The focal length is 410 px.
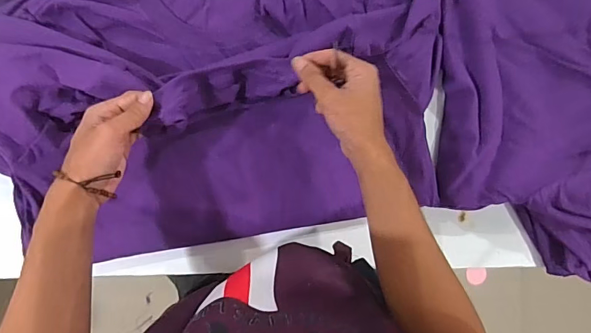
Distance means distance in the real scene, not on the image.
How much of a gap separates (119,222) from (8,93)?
0.618ft

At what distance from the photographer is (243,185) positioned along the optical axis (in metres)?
0.545

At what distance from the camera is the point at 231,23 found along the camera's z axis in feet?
1.733

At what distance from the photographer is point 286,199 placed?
1.792 feet

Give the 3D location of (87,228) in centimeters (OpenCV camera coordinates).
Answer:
(-20.6, 6.0, 41.9)

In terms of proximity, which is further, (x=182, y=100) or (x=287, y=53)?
(x=287, y=53)

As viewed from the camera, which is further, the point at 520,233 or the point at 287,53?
the point at 520,233

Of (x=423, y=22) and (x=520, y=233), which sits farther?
(x=520, y=233)

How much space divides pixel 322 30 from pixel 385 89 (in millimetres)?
115

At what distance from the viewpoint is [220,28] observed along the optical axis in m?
0.527

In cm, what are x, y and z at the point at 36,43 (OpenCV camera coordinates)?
(-29.4, -14.1, 47.1)

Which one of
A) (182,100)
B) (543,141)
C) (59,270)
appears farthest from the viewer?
(543,141)

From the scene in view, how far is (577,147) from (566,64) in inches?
4.75

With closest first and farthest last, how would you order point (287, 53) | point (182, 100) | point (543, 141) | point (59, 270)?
point (59, 270) < point (182, 100) < point (287, 53) < point (543, 141)

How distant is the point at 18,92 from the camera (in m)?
0.462

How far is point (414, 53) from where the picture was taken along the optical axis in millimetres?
539

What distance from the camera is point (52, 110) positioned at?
48.4 centimetres

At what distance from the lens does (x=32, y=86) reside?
467mm

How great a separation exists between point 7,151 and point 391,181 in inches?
17.10

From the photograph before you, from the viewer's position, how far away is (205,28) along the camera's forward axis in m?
0.526

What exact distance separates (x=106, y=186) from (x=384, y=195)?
0.963ft

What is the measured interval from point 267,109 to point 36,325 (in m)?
0.330

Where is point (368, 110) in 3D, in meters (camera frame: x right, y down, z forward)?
(0.078, -0.060, 0.428)
